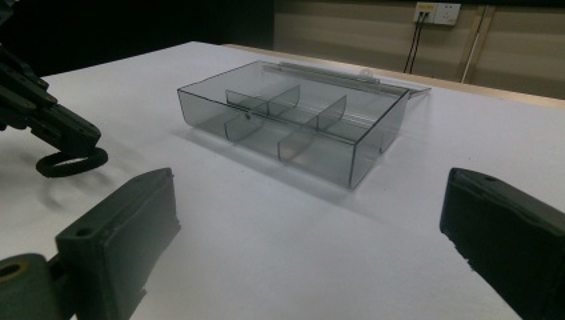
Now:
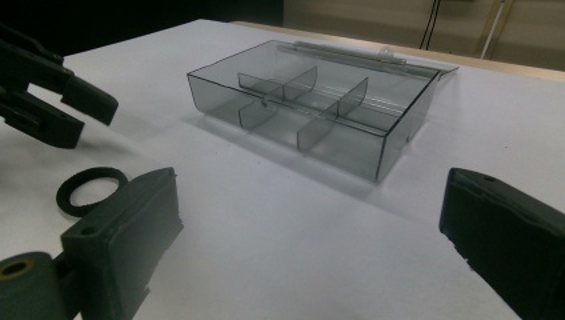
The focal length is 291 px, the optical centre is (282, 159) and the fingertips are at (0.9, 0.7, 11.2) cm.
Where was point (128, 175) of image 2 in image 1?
[119, 184]
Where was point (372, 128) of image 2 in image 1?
[345, 139]
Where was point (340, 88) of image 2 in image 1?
[321, 105]
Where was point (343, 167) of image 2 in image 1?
[320, 175]
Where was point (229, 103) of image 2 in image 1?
[217, 117]
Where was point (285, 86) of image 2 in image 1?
[270, 102]
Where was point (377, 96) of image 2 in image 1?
[355, 112]
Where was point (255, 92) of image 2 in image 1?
[241, 107]
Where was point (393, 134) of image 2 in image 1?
[363, 143]
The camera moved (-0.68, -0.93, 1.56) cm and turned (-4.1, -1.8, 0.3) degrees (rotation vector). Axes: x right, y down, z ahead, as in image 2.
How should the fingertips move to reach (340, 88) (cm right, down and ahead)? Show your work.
Match in image 1: (321, 105)
Lens distortion: small
Corrected for the turn = (321, 105) rotated by (4.1, 1.8, -0.3) degrees = (331, 83)
Disparity in x = 331 − 340 = -9 px, too small to triangulate
Depth by eye ≈ 30.5 cm
Right of the camera = (x − centre x) × depth / focal length = (340 − 282) × 30.5 / 291 = 6.1 cm
Down from the camera = (y − centre y) × depth / focal length = (88 − 159) × 30.5 / 291 = -7.4 cm
Offset = (right, down, depth) − fingertips = (6.1, -7.4, 30.5) − (0.9, 0.7, 11.2) = (5.2, -8.1, 19.3) cm
Would the fingertips close on that exact spot? no
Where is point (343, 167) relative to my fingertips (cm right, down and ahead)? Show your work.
Match in image 1: (320, 175)
Lens distortion: small
Corrected for the turn = (320, 175) rotated by (4.1, 1.8, -0.3) degrees = (329, 154)
Disparity in x = 329 − 343 = -14 px
Pixels from centre = 329 − 282 = 47 px
Depth = (focal length × move right − pixels from centre × move ahead) / disparity = (291 × (-0.68) − 47 × 1.56) / (-14) = (-197.88 − 73.32) / (-14) = -271.2 / (-14) = 19.4 cm
Right of the camera = (x − centre x) × depth / focal length = (343 − 282) × 19.4 / 291 = 4.1 cm
Down from the camera = (y − centre y) × depth / focal length = (167 − 159) × 19.4 / 291 = 0.5 cm
Offset = (right, down, depth) − fingertips = (4.1, 0.5, 19.4) − (0.9, 0.7, 11.2) = (3.2, -0.2, 8.2) cm
Would the fingertips close on that exact spot? no
